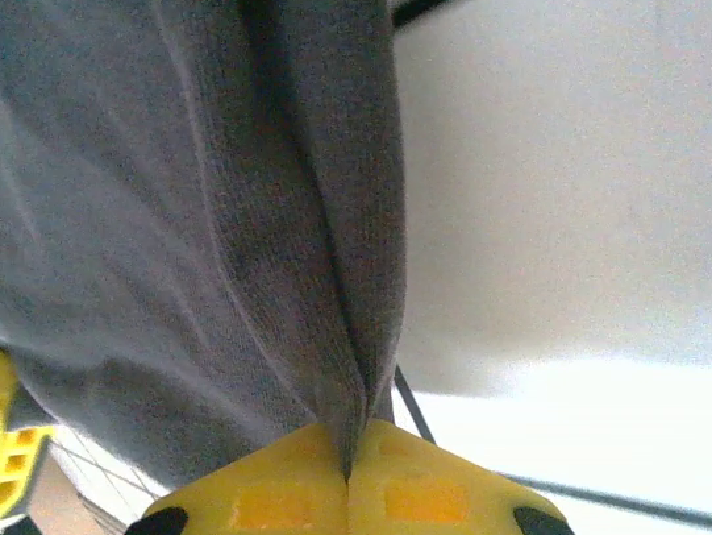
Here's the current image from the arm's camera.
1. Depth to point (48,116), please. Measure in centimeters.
12.9 centimeters
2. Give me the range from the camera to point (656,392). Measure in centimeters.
8.8 centimeters
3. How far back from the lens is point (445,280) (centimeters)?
10.1 centimeters
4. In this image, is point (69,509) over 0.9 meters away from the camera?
No
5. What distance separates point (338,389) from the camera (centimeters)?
8.8 centimeters
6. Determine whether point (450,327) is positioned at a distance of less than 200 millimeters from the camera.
Yes
